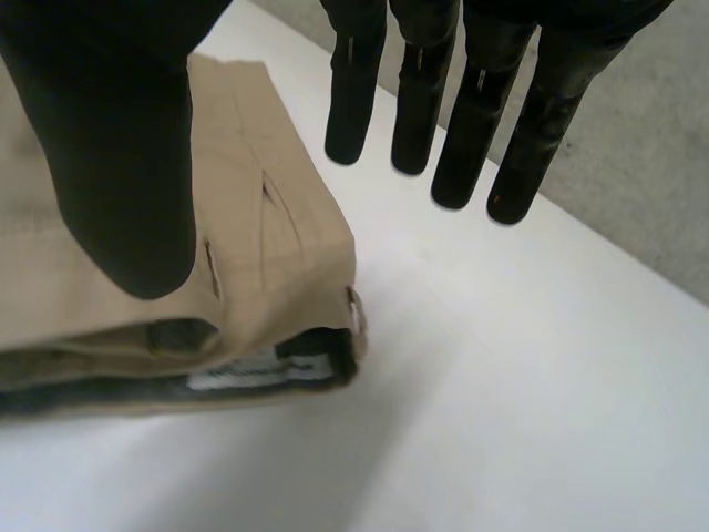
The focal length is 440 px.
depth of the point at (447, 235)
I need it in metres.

~0.498 m

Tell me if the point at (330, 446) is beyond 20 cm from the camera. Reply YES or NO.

YES

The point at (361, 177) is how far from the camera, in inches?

~20.5 in

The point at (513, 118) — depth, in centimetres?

~63.3 cm

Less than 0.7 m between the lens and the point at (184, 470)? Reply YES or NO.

YES

